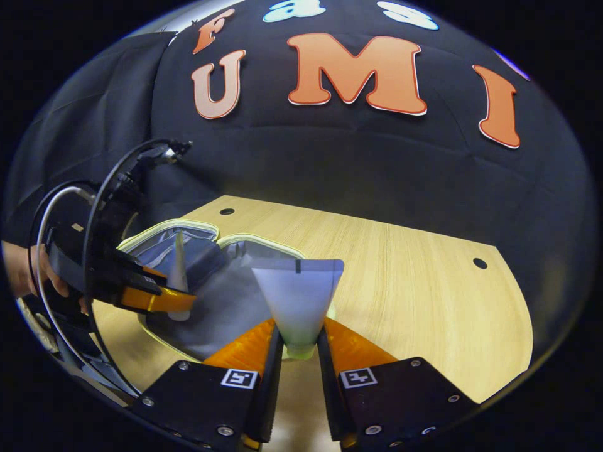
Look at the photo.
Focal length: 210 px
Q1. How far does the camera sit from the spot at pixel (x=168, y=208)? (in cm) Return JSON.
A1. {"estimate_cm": 80.3}

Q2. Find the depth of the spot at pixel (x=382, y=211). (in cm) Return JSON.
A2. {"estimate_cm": 58.5}

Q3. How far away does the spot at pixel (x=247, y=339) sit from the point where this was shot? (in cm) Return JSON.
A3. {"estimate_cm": 10.0}

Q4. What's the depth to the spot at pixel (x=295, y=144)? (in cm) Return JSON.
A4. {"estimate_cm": 54.8}

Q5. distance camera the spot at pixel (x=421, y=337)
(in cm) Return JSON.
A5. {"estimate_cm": 25.5}

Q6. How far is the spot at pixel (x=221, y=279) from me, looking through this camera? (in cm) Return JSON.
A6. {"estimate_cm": 37.2}

